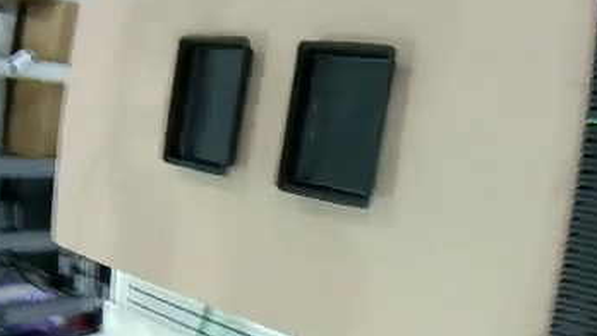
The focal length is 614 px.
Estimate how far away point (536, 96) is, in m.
0.63
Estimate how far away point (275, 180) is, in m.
0.80
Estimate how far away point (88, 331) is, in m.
2.45
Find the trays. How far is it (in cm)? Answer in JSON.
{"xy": [209, 100], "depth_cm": 85.5}
